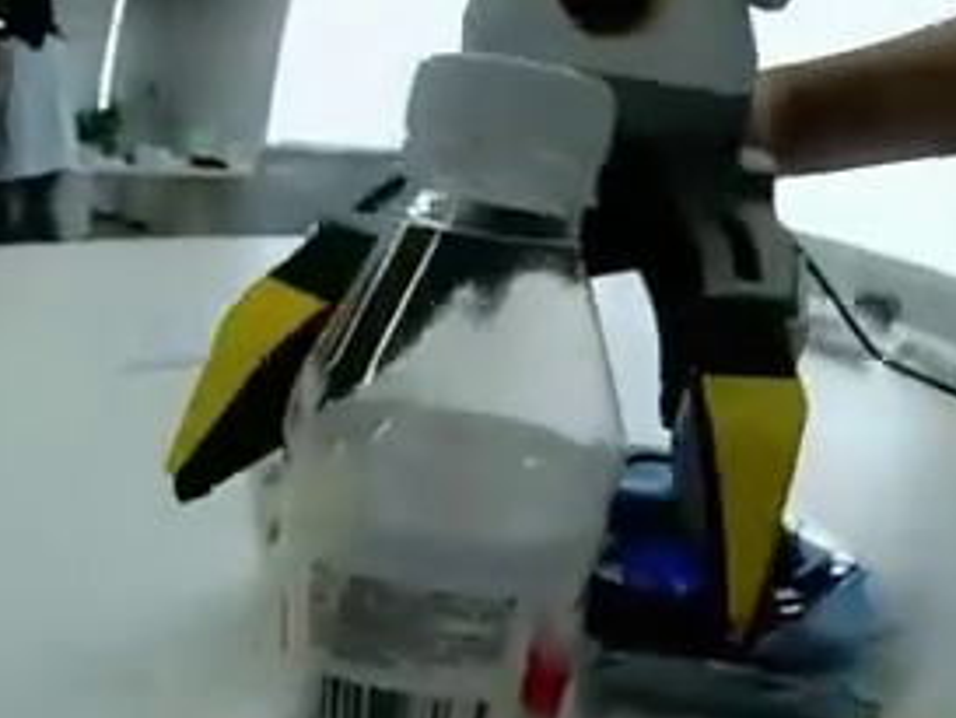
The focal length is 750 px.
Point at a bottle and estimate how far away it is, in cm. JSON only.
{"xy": [453, 418], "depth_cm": 10.2}
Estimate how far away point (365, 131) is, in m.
3.58
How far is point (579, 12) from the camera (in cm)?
15.6
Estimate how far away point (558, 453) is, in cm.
10.6
